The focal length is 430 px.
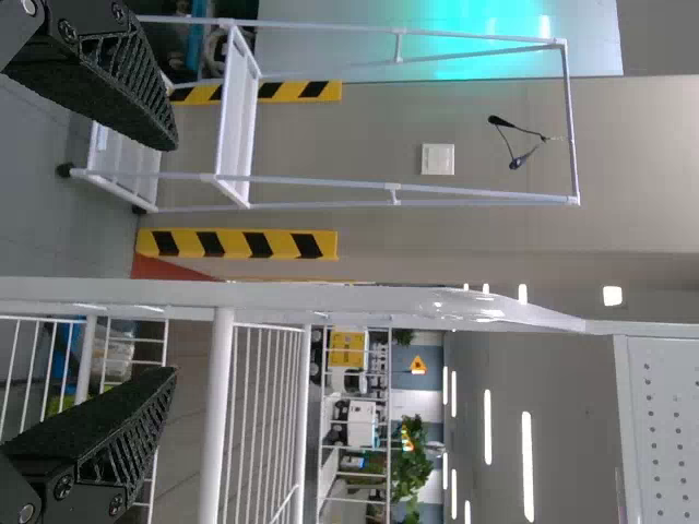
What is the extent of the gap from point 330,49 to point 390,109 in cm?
39.1

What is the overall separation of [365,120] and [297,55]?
43.8 centimetres

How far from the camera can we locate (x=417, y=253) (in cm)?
154.8

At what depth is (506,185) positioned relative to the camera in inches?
60.66

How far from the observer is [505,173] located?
5.088 feet

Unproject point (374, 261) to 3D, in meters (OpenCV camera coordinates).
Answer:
(0.099, 0.015, 1.685)

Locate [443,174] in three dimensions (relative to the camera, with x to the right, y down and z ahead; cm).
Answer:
(35.0, -30.7, 157.6)

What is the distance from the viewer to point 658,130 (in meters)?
1.51

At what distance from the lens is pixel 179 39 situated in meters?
1.85

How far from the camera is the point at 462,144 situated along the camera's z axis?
1595 millimetres

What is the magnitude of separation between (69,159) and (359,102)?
1.05m

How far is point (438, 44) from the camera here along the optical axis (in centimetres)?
169.4

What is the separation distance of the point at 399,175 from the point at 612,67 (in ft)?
3.04

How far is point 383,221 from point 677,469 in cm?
120.9

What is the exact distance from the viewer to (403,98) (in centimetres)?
167.1

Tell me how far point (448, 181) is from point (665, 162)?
2.467 feet

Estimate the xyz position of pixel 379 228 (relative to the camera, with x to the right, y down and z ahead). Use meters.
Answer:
(0.112, -0.106, 1.570)

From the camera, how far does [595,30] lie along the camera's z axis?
165.5 cm
